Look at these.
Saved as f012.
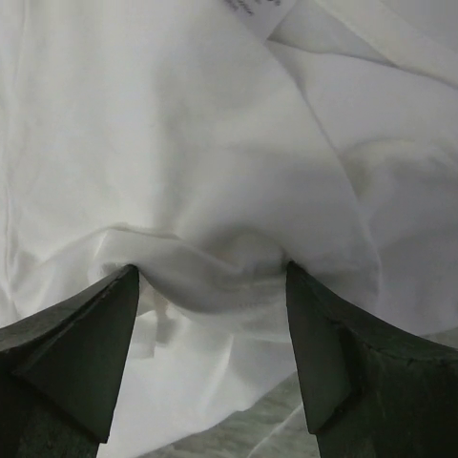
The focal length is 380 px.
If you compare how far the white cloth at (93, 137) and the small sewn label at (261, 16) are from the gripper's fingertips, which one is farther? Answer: The small sewn label.
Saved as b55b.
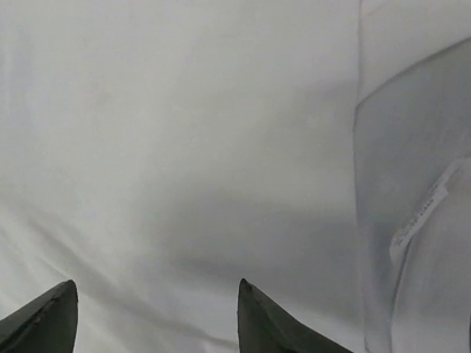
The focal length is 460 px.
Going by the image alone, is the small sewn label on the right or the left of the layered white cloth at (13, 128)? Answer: Right.
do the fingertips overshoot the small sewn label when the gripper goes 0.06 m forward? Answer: Yes.
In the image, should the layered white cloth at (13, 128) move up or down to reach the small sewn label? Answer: Down.
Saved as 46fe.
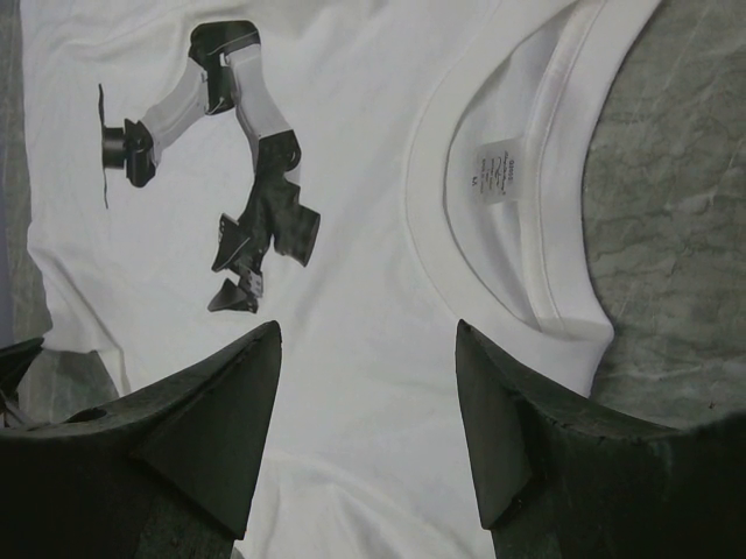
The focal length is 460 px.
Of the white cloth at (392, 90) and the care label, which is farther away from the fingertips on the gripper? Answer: The white cloth.
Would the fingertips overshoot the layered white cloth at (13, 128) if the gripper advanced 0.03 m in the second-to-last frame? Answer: No.
